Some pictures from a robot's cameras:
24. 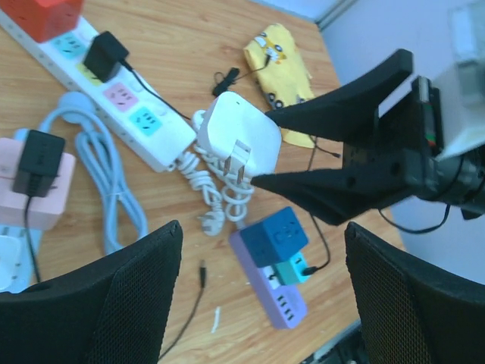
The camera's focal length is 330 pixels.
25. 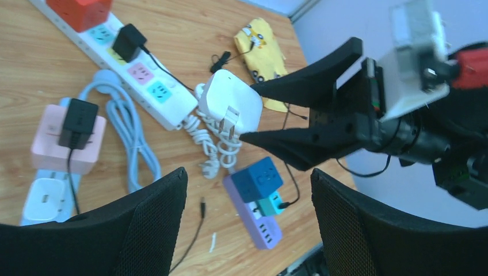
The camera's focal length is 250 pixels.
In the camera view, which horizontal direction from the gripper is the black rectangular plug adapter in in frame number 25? left
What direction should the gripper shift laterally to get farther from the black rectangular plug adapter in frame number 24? right
